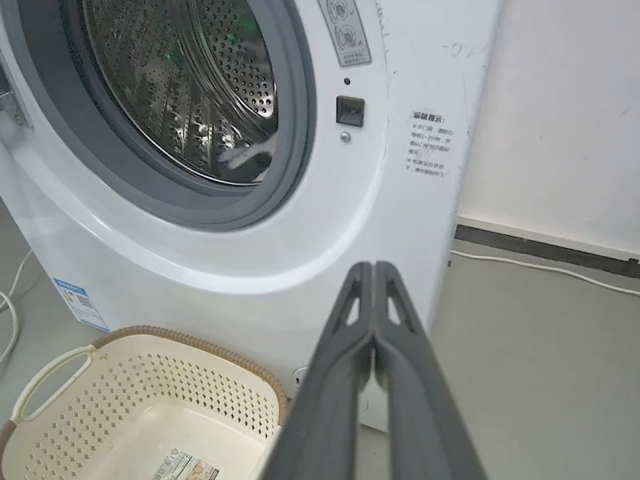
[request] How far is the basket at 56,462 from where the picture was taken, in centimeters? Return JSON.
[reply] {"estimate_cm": 52.4}
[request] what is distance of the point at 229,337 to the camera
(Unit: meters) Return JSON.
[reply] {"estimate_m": 0.567}
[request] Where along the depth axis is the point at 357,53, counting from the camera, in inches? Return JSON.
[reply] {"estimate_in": 12.4}
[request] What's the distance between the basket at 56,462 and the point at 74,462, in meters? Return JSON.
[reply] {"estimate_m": 0.030}
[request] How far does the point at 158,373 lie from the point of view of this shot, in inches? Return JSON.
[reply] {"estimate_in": 24.1}
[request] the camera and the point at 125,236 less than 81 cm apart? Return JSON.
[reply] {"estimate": true}
